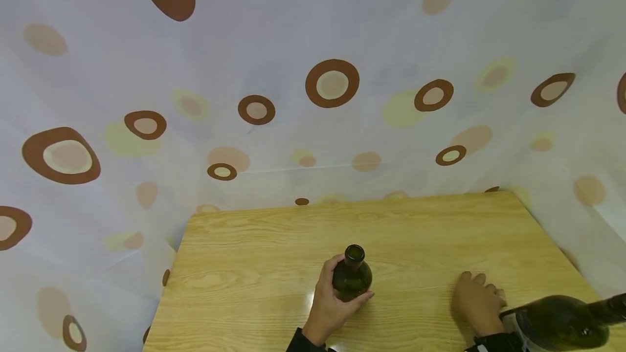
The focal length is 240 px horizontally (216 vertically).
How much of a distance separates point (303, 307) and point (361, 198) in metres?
0.365

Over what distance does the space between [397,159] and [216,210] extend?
56.8cm

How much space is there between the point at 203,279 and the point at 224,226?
0.169 m

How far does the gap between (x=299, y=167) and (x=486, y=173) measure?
20.31 inches

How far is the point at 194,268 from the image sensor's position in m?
0.652

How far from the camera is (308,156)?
0.605 m

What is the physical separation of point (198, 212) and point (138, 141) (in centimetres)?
33.7

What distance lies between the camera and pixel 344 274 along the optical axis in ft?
1.353

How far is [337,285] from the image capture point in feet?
1.383

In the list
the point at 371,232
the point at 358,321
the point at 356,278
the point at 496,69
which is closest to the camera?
the point at 356,278

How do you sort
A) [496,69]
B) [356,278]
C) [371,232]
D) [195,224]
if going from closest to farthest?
[356,278] < [496,69] < [371,232] < [195,224]

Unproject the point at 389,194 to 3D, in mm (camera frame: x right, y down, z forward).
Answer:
(251, 59, 742)

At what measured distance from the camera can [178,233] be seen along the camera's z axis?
0.726 meters

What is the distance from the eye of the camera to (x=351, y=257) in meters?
0.356

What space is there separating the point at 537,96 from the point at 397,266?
0.504 meters

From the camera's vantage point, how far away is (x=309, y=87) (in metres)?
0.455

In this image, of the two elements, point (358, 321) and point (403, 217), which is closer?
point (358, 321)

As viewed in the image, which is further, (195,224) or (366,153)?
(195,224)

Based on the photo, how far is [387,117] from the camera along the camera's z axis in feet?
1.683

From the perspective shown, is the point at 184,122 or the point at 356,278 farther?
the point at 184,122

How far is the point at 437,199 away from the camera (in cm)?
72.9

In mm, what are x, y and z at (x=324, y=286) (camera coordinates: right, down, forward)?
(30, 211, 421)

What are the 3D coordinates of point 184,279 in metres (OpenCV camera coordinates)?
(-0.322, 0.297, 0.635)
